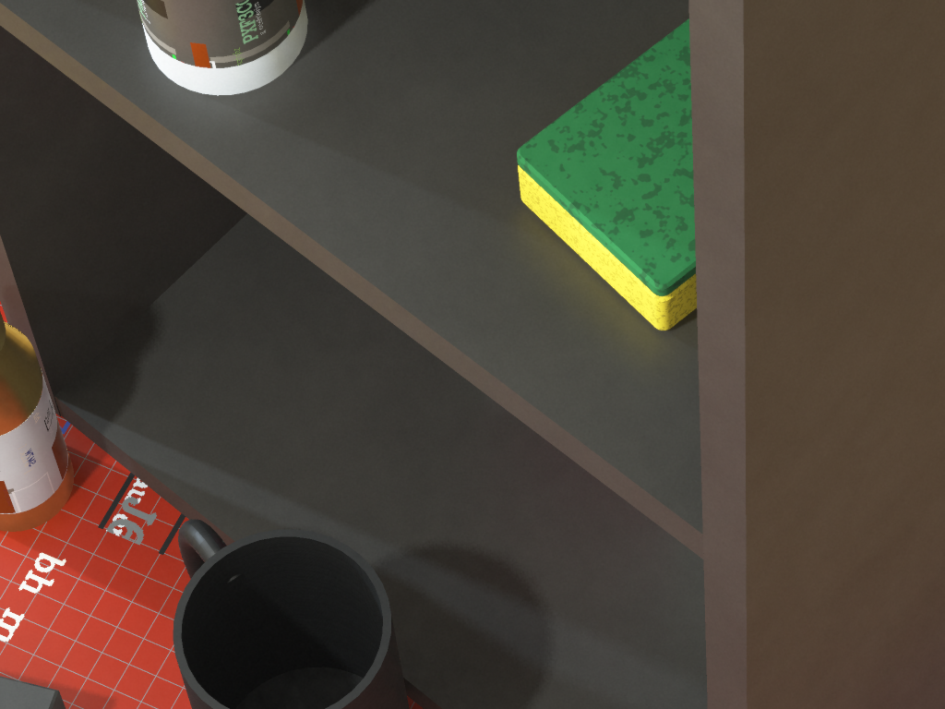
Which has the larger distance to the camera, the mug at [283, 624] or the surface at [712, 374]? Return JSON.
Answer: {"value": "mug at [283, 624]"}
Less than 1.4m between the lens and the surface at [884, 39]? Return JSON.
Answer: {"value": true}
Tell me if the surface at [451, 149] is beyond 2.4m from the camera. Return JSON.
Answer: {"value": false}
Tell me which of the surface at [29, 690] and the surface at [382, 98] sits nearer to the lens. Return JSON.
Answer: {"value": "surface at [382, 98]"}
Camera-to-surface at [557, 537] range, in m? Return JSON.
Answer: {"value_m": 1.44}
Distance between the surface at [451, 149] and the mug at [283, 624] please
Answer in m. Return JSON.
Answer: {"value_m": 0.29}
